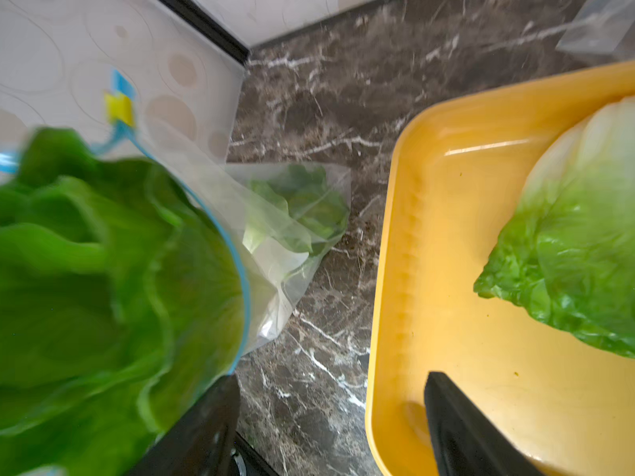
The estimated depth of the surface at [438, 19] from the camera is 0.350 metres.
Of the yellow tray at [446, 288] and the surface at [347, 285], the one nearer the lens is the yellow tray at [446, 288].
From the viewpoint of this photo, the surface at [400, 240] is 0.298 metres away.
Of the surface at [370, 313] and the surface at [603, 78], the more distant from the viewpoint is the surface at [370, 313].
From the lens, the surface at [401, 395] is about 0.305 metres away.
